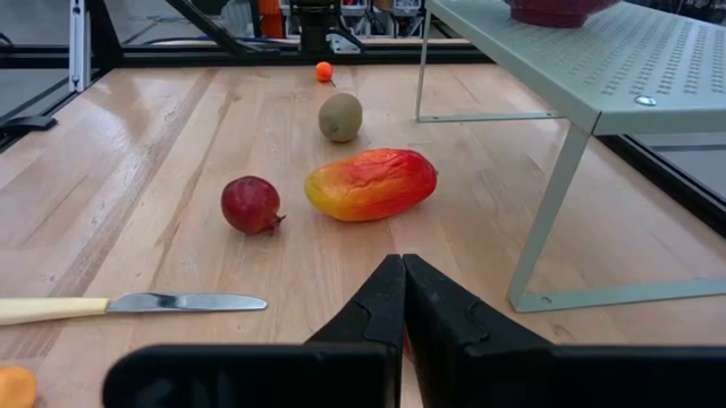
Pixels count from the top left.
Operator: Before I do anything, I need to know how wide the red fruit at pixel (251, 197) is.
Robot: 4.8 centimeters
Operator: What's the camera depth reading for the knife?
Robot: 24.4 centimeters
